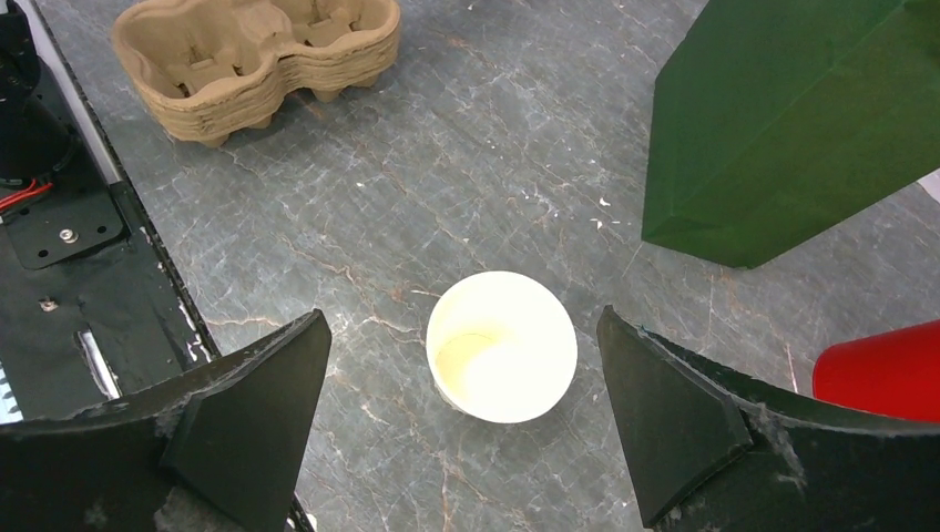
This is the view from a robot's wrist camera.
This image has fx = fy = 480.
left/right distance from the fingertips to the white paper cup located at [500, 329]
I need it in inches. 1.0 in to the right.
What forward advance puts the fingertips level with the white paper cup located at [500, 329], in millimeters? Approximately 111 mm.
